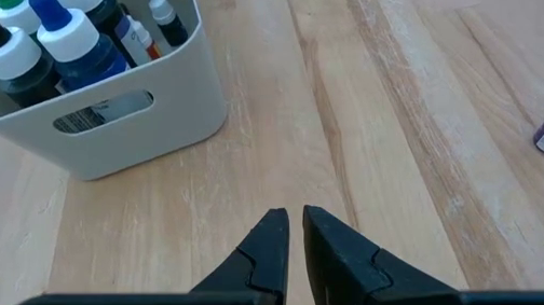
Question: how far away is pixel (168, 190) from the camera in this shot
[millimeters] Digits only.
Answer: 229

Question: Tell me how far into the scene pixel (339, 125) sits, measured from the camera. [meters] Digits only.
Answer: 0.234

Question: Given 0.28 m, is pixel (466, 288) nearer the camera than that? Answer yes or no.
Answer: Yes

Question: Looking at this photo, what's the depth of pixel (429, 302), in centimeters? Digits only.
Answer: 4.2

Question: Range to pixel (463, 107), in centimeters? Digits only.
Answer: 22.5

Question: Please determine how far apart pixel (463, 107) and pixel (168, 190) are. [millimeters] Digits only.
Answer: 197

